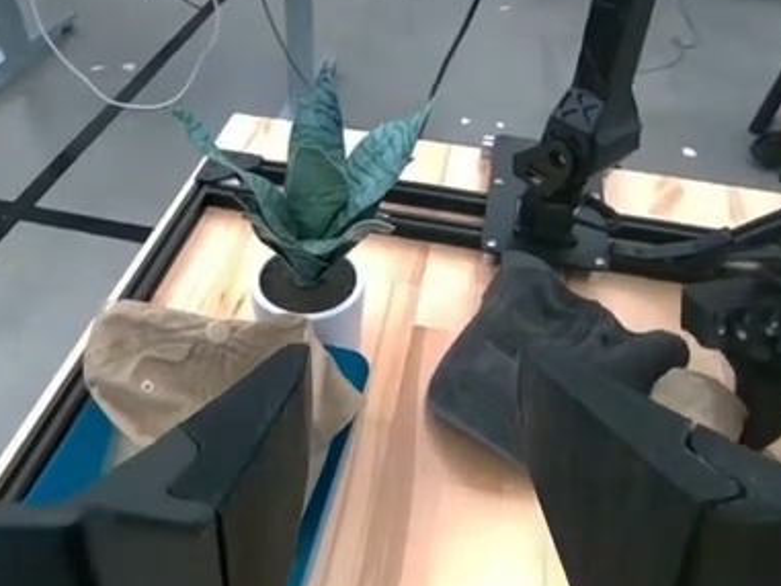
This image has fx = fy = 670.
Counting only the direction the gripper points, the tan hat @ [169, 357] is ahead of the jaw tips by 305 mm.
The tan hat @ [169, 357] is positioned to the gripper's left.
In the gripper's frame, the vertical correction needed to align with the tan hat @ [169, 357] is 159 mm down.
